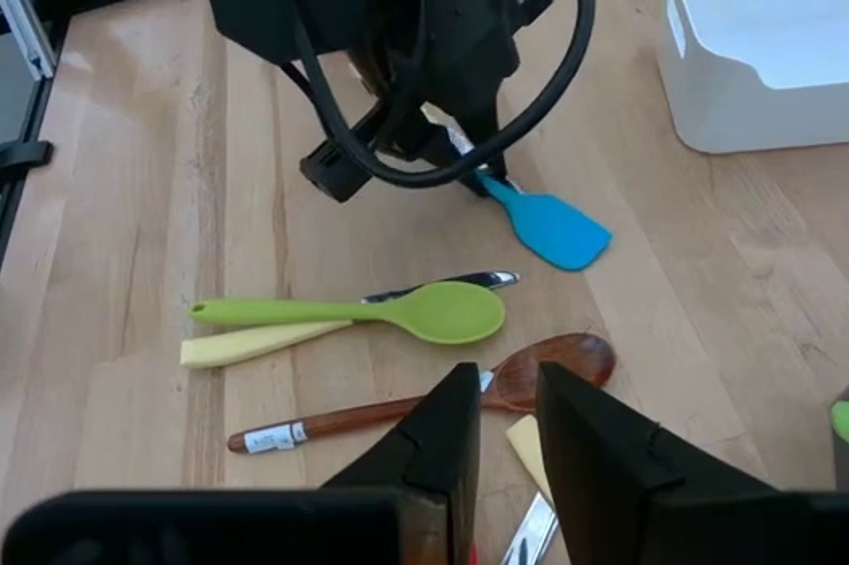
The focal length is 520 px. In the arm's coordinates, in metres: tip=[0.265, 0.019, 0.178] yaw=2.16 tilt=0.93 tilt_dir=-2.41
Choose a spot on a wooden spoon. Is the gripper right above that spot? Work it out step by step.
Wooden spoon: pixel (367, 417)
Where the gripper would land: (546, 519)
Offset right in the picture ≈ -0.096 m
Offset up in the picture ≈ 0.057 m
Picture right, in the arm's axes = (cos(yaw), sin(yaw)) = (cos(2.16), sin(2.16)) = (-0.556, 0.831)
Picture up, in the arm's axes = (-sin(yaw), cos(yaw)) = (-0.831, -0.556)
Move = offset right * picture right + offset up * picture up = -0.096 * (-0.556, 0.831) + 0.057 * (-0.831, -0.556) = (0.006, -0.111) m
New position = tip + move = (0.265, 0.019) + (0.006, -0.111) = (0.271, -0.092) m
Length of the move = sqrt(0.006^2 + (-0.111)^2) = 0.111 m
Lined up (within 0.02 m)? 0.111 >= 0.02, so no
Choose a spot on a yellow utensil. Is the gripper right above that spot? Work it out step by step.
Yellow utensil: pixel (260, 343)
Where the gripper would land: (546, 519)
Offset right in the picture ≈ -0.167 m
Offset up in the picture ≈ 0.106 m
Picture right, in the arm's axes = (cos(yaw), sin(yaw)) = (cos(2.16), sin(2.16)) = (-0.556, 0.831)
Picture up, in the arm's axes = (-sin(yaw), cos(yaw)) = (-0.831, -0.556)
Move = offset right * picture right + offset up * picture up = -0.167 * (-0.556, 0.831) + 0.106 * (-0.831, -0.556) = (0.005, -0.198) m
New position = tip + move = (0.265, 0.019) + (0.005, -0.198) = (0.270, -0.179) m
Length of the move = sqrt(0.005^2 + (-0.198)^2) = 0.198 m
Lined up (within 0.02 m)? 0.198 >= 0.02, so no
